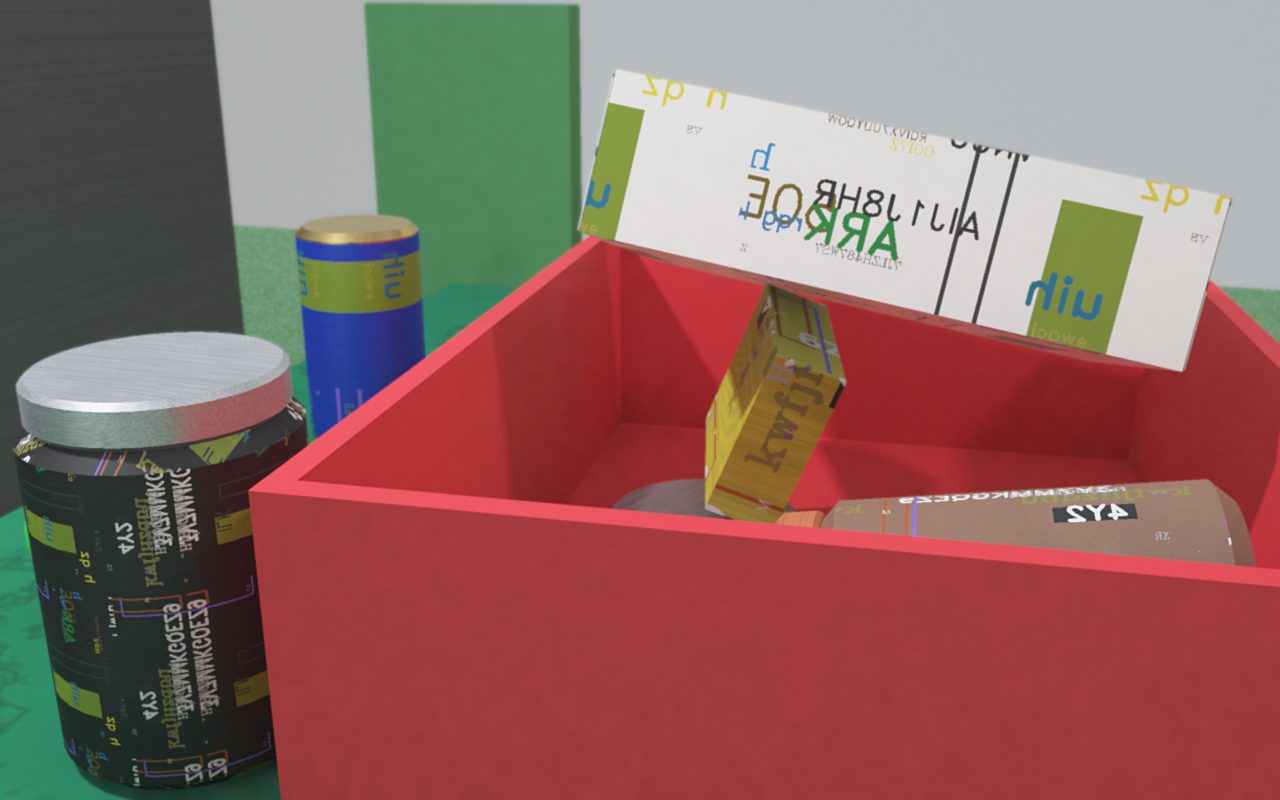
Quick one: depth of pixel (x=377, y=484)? around 36.6 cm
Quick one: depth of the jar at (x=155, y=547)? around 35.0 cm
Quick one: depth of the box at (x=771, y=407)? around 45.7 cm
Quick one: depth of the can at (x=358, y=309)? around 63.8 cm
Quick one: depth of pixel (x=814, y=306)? around 52.2 cm
